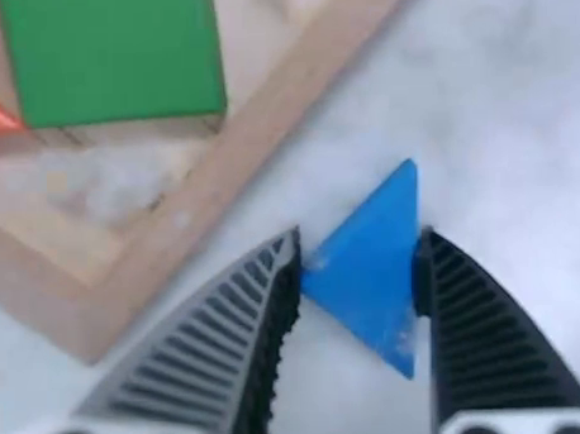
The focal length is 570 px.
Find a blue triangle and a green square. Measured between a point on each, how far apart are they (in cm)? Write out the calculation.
Blue triangle: at (357, 275), depth ≈ 10.5 cm
Green square: at (107, 12), depth ≈ 9.9 cm
Gap in the image plane ≈ 6.4 cm
Depth gap = 10.5 - 9.9 = 0.6 cm
Distance = √(gap in the image plane² + depth gap²) = √(6.4² + 0.6²) = 6.4 cm
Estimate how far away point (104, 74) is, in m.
0.102
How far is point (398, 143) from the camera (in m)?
0.113
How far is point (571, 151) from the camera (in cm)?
11.4
